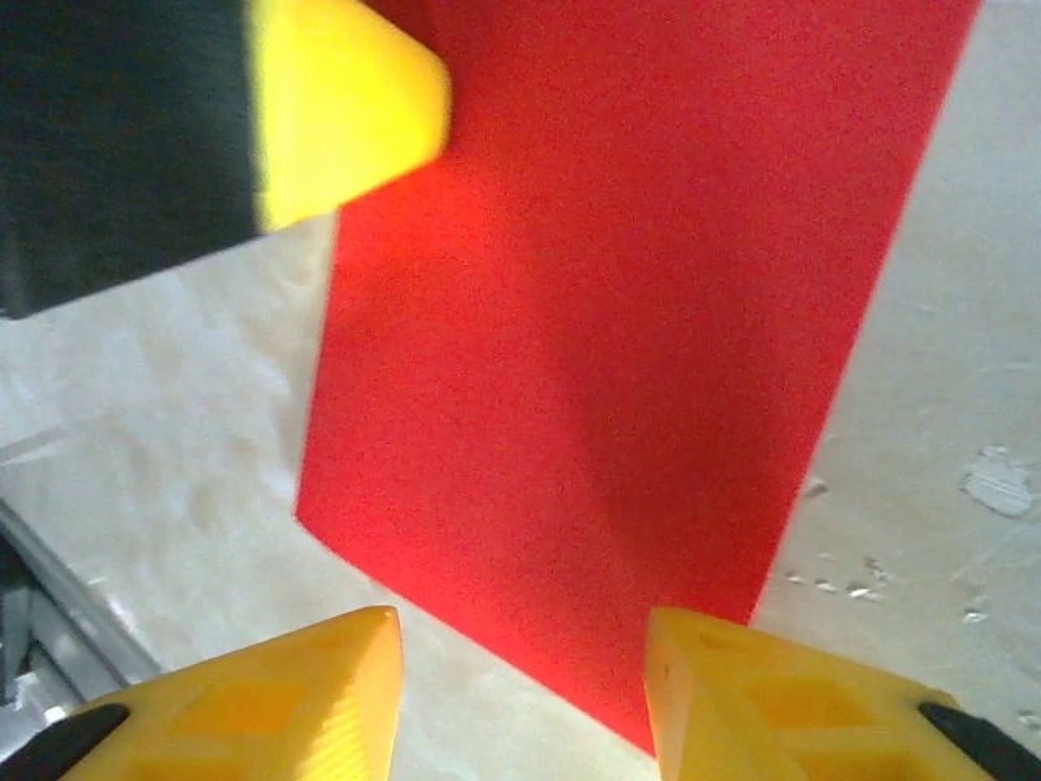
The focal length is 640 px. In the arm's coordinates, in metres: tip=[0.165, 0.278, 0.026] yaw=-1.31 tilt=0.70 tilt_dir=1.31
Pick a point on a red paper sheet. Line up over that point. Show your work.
Red paper sheet: at (594, 316)
Going straight down, the gripper lands at: (587, 595)
Offset right in the image ≈ 0.001 m
Offset up in the image ≈ 0.047 m
Image right, in the arm's axes = (cos(yaw), sin(yaw)) = (cos(-1.31), sin(-1.31)) = (0.258, -0.966)
Image up, in the arm's axes = (-sin(yaw), cos(yaw)) = (0.966, 0.258)
Move = offset right × image right + offset up × image up = 0.001 × (0.258, -0.966) + 0.047 × (0.966, 0.258) = (0.046, 0.011) m
New position = tip + move = (0.165, 0.278) + (0.046, 0.011) = (0.211, 0.289) m
Distance to move = √(0.046² + 0.011²) = 0.047 m
Already lined up (within 0.02 m)? 0.047 ≥ 0.02, so no
